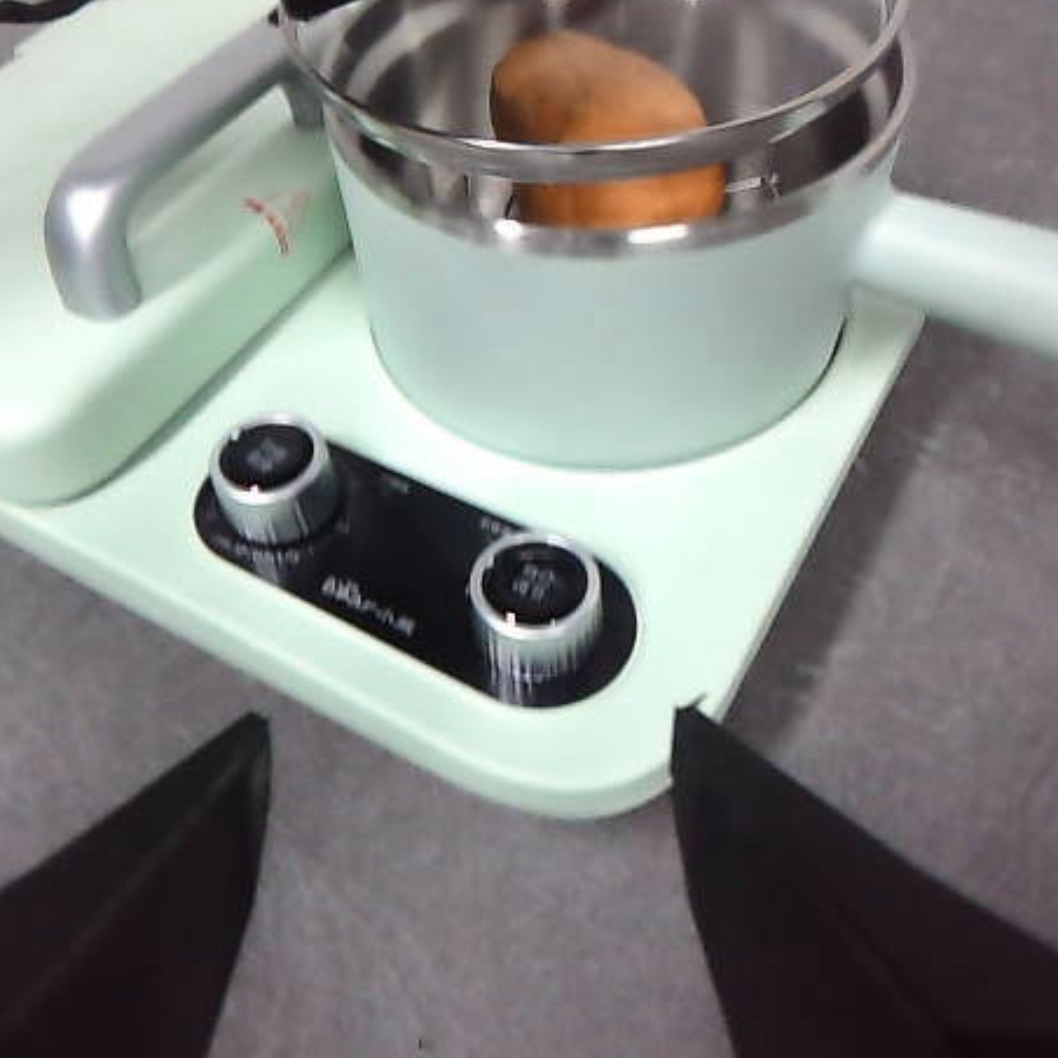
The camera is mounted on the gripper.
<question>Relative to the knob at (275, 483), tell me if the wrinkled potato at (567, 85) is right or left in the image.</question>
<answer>Right</answer>
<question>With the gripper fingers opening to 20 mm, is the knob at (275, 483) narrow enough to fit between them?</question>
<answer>No</answer>
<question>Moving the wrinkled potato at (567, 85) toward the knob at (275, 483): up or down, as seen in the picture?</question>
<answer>Down</answer>
